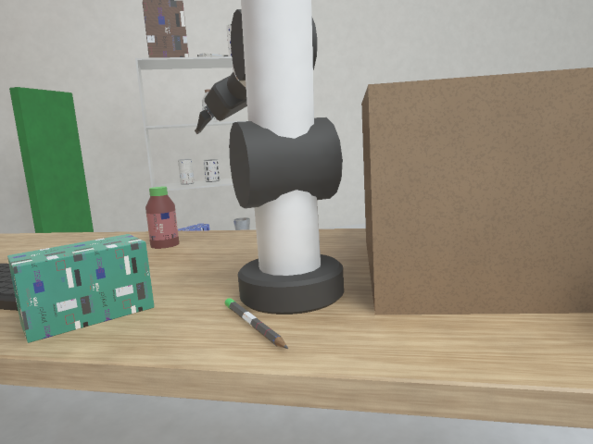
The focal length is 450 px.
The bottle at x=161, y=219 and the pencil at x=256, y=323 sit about 40.7 cm from each other.
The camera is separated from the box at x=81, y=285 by 45.1 cm.
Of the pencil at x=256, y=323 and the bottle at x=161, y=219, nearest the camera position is the pencil.
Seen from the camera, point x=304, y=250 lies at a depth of 47.2 cm.
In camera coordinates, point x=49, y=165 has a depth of 220.6 cm.
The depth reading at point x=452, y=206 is 41.3 cm.
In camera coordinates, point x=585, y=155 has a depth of 39.1 cm.
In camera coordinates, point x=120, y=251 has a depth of 47.0 cm.
